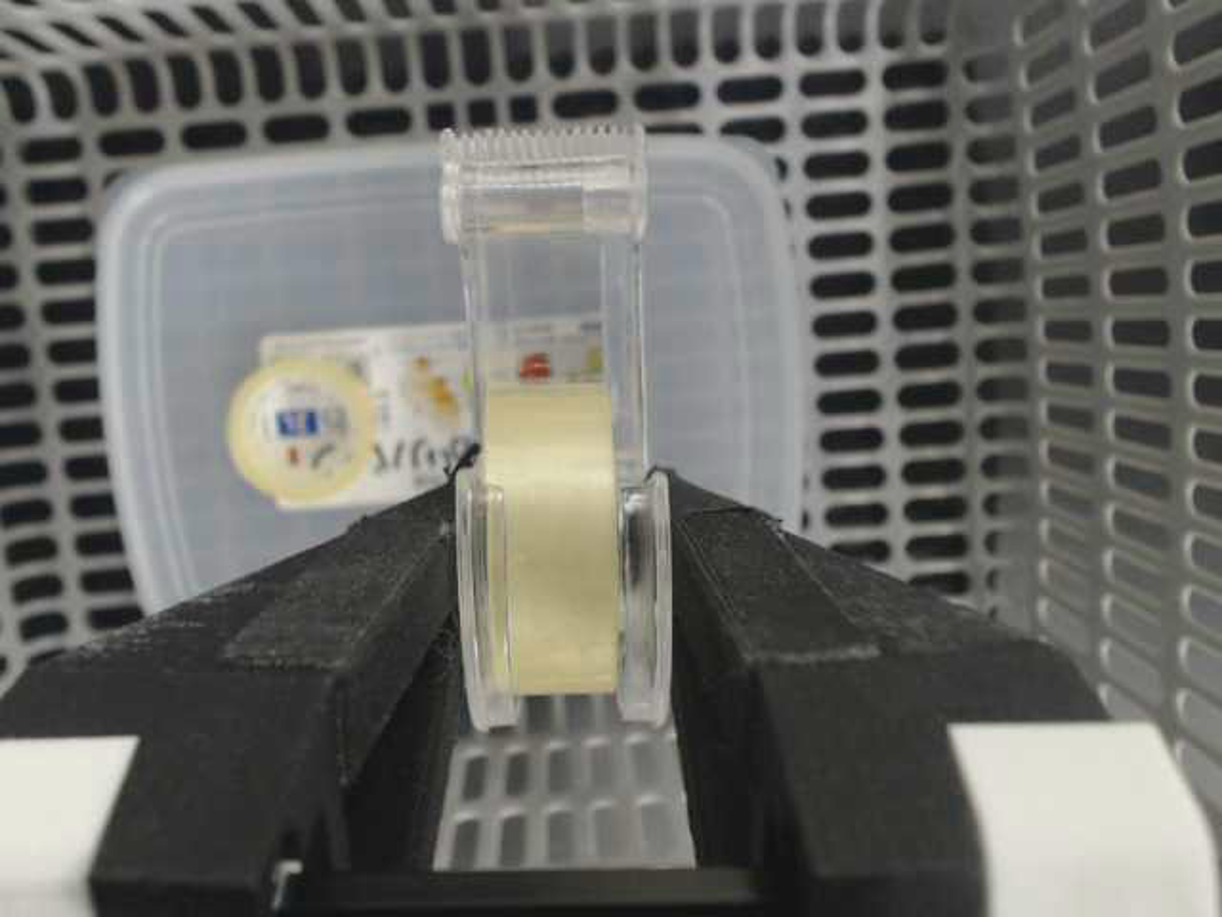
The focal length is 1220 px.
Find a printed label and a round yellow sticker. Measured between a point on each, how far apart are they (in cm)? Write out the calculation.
Printed label: at (413, 392), depth ≈ 36.9 cm
Round yellow sticker: at (300, 430), depth ≈ 36.9 cm
Gap in the image plane ≈ 3.6 cm
Depth gap = 36.9 - 36.9 = 0.0 cm
Total distance = sqrt(gap in the image plane^2 + depth gap^2) = sqrt(3.6^2 + 0.0^2) = 3.6 cm
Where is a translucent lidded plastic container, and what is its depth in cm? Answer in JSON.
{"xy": [191, 344], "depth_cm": 36.4}
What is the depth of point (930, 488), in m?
0.456
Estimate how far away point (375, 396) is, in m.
0.368
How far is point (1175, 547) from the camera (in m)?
0.364
